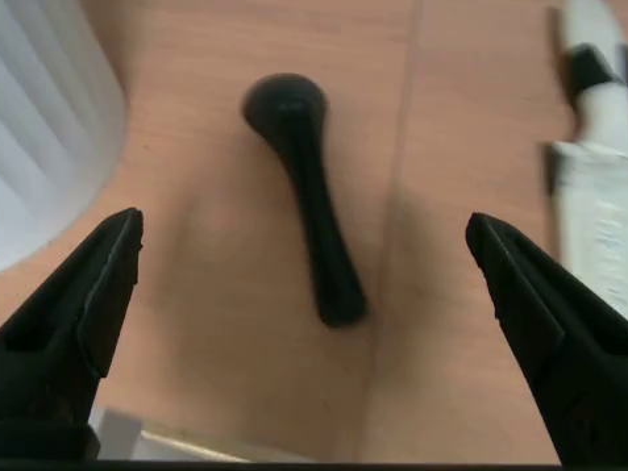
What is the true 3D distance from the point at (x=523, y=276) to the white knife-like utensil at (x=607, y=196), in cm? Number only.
14.4
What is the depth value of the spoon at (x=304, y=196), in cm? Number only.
20.4
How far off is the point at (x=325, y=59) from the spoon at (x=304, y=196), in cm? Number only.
12.2
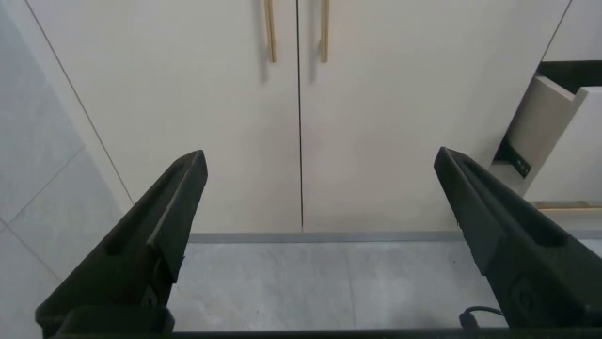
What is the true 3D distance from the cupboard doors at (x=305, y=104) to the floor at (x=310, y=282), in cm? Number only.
47.5
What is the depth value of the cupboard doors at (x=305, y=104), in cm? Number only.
56.4
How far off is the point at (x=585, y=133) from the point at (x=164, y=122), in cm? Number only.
72.0
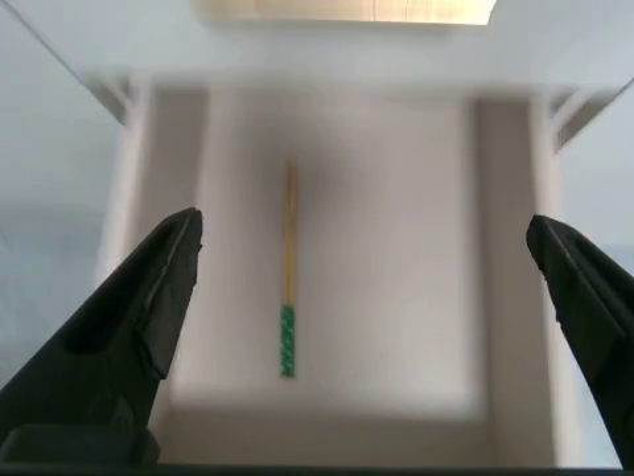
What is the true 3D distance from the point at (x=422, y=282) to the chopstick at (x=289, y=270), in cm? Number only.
14.0
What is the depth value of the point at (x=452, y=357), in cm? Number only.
43.5
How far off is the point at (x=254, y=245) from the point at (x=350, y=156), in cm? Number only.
14.7
